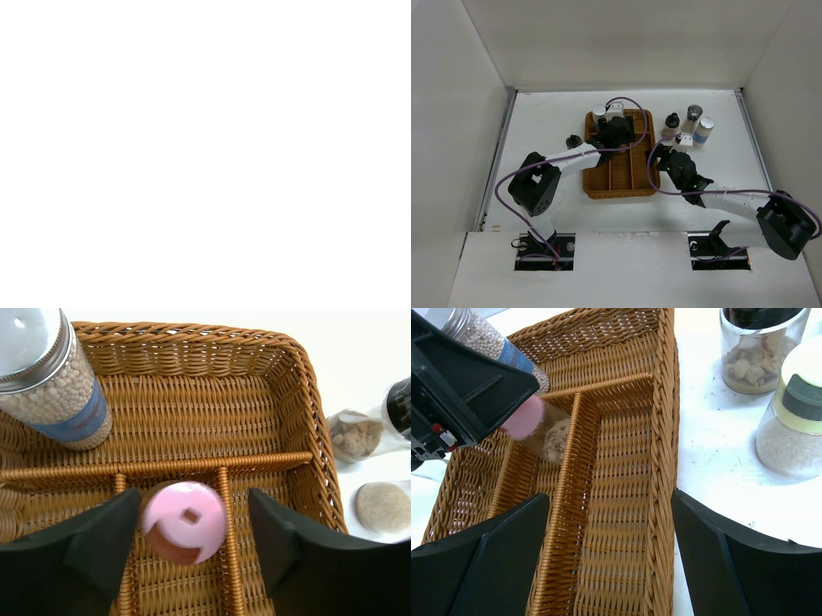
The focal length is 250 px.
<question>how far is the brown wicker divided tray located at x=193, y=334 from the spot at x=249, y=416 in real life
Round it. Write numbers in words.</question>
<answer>Ten centimetres</answer>
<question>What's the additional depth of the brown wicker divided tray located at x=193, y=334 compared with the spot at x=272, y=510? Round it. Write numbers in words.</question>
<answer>Twelve centimetres</answer>
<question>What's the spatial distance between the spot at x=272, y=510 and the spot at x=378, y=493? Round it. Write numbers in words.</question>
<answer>Twenty-five centimetres</answer>
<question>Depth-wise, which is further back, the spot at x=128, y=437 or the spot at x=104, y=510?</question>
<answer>The spot at x=128, y=437</answer>
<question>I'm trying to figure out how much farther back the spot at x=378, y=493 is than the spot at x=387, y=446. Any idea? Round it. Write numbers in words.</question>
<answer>Four centimetres</answer>
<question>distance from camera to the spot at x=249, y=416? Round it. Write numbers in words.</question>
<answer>Twenty-eight centimetres</answer>
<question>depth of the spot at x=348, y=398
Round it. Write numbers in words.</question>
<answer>Thirty-two centimetres</answer>
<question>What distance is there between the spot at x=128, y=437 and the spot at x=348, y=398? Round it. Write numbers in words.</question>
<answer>Twenty-eight centimetres</answer>
